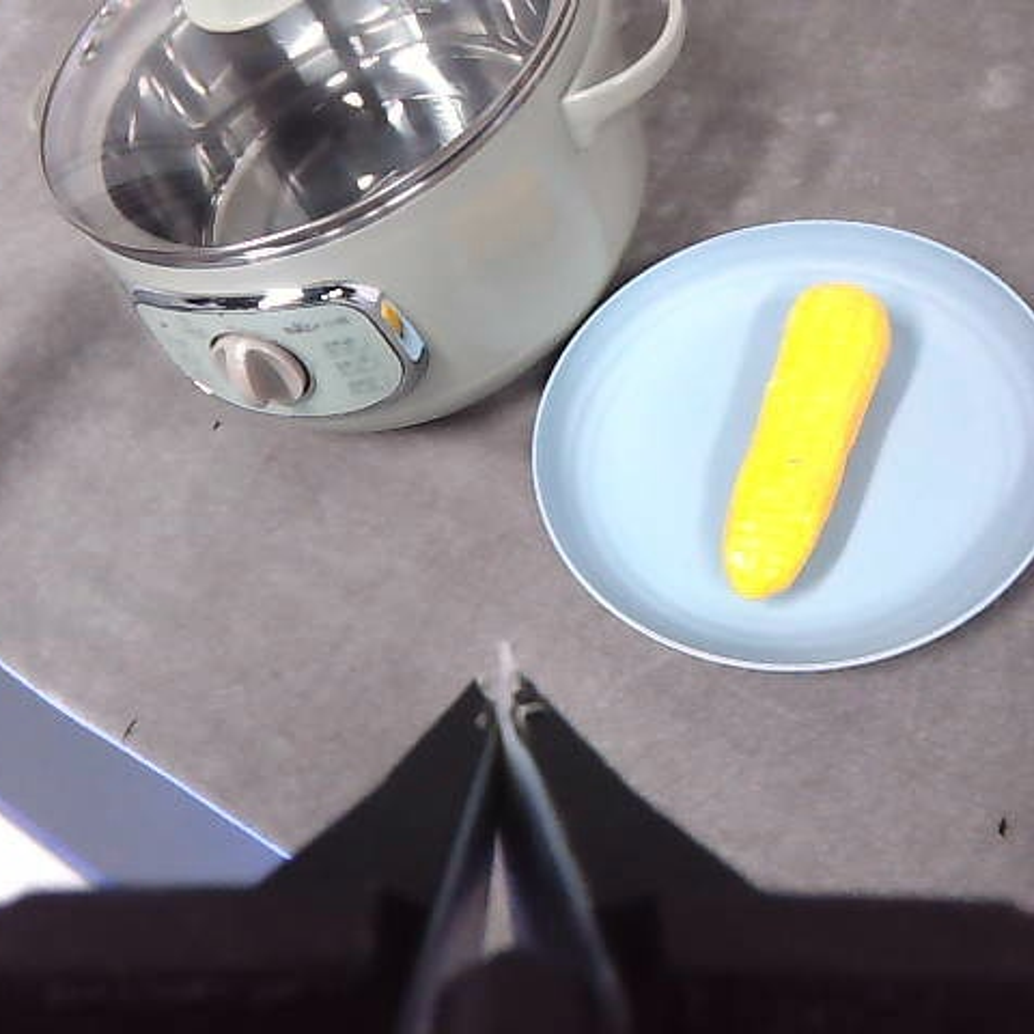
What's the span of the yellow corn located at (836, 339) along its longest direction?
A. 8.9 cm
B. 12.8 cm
B
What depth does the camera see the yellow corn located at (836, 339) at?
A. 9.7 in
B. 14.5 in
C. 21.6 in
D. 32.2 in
B
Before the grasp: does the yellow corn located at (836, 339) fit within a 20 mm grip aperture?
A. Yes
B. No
B
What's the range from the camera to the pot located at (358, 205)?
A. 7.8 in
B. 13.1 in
B
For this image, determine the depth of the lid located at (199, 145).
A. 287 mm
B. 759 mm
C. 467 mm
C
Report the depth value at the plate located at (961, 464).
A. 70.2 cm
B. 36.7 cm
B
